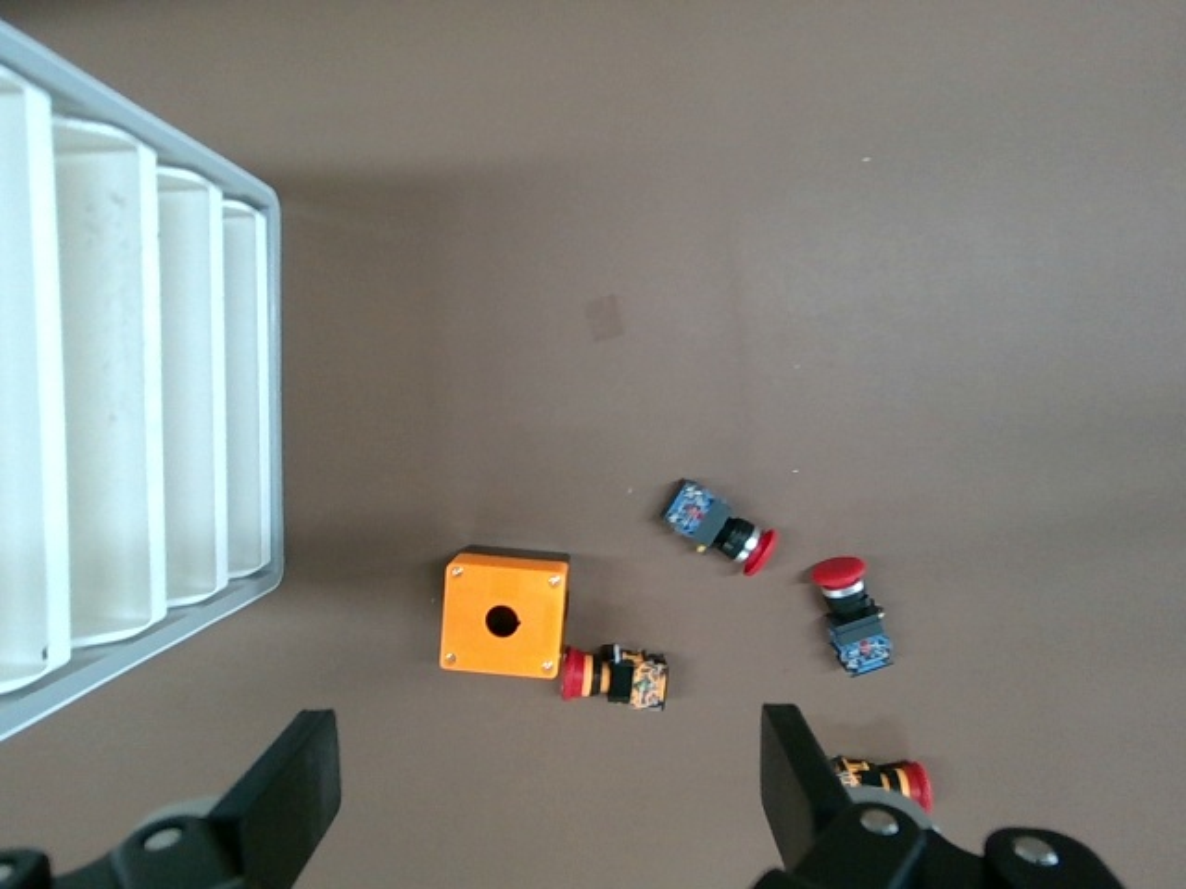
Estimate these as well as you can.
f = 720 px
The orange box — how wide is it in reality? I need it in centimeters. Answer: 7.8
